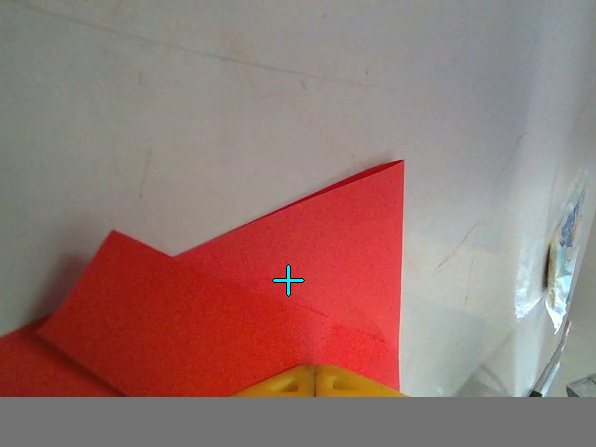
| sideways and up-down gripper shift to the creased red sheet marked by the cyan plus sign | left: 0.6 cm / up: 2.9 cm |
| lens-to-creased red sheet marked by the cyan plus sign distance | 8.2 cm |
